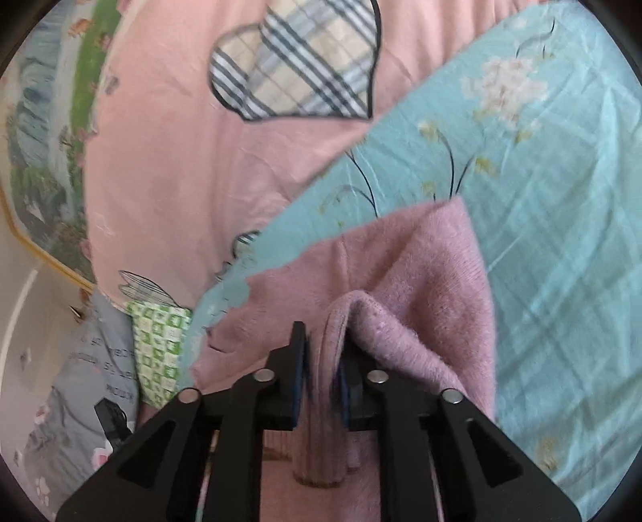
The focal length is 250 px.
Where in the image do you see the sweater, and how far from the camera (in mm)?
(421,260), 110 mm

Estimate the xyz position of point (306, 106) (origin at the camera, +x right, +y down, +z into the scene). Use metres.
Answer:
(-0.012, -0.164, 0.214)

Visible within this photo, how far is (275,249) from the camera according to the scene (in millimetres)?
277

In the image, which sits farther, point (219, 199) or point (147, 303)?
point (147, 303)

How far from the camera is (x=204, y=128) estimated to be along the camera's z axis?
21.9cm

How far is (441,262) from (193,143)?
0.274 meters

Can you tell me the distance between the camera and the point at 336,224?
0.677 ft

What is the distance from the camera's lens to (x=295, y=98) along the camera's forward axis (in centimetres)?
20.6

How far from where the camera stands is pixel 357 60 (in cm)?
17.3

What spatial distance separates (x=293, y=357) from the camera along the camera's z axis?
3.44 inches

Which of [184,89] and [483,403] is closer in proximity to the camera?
[483,403]

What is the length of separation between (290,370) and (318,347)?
1.5 centimetres

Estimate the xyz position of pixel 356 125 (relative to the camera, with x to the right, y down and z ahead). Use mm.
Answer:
(40, -148, 226)

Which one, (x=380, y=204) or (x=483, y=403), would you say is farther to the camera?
(x=380, y=204)

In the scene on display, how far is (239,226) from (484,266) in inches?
12.29

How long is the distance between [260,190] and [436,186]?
0.219m

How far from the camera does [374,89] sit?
194 millimetres

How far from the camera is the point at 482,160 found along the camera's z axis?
10.9cm
